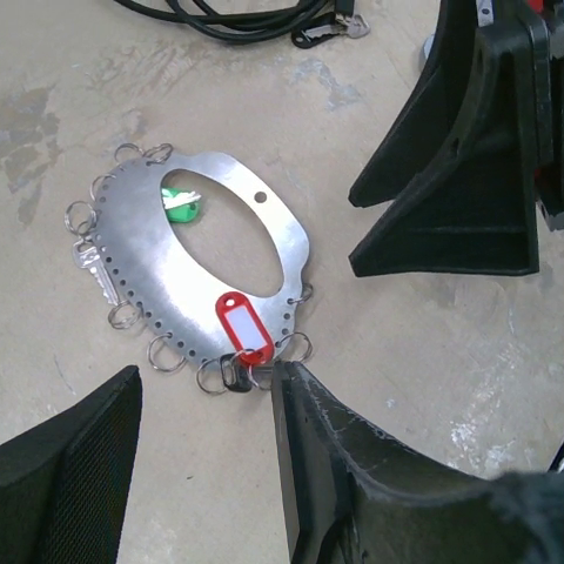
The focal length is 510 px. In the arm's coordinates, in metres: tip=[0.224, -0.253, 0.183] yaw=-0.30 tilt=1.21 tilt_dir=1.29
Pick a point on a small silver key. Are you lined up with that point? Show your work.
Small silver key: pixel (86, 257)
Going straight down, the gripper lands at: (236, 427)
Offset right in the image: about -0.102 m
Offset up in the image: about 0.110 m
Image right, in the arm's axes = (cos(yaw), sin(yaw)) = (cos(-0.30), sin(-0.30)) = (0.955, -0.296)
Image up, in the arm's axes = (-sin(yaw), cos(yaw)) = (0.296, 0.955)
Move = offset right * image right + offset up * image up = -0.102 * (0.955, -0.296) + 0.110 * (0.296, 0.955) = (-0.065, 0.135) m
Goal = tip + move = (0.224, -0.253) + (-0.065, 0.135) = (0.159, -0.118) m
Distance to move = sqrt((-0.065)^2 + 0.135^2) = 0.150 m
Lined up (within 0.02 m)? 0.150 >= 0.02, so no
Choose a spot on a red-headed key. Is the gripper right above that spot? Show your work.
Red-headed key: pixel (242, 323)
Going straight down, the gripper lands at: (236, 427)
Offset right in the image: about 0.004 m
Offset up in the image: about 0.060 m
Image right, in the arm's axes = (cos(yaw), sin(yaw)) = (cos(-0.30), sin(-0.30)) = (0.955, -0.296)
Image up, in the arm's axes = (-sin(yaw), cos(yaw)) = (0.296, 0.955)
Move = offset right * image right + offset up * image up = 0.004 * (0.955, -0.296) + 0.060 * (0.296, 0.955) = (0.022, 0.056) m
Goal = tip + move = (0.224, -0.253) + (0.022, 0.056) = (0.246, -0.197) m
Distance to move = sqrt(0.022^2 + 0.056^2) = 0.060 m
Lined up (within 0.02 m)? 0.060 >= 0.02, so no
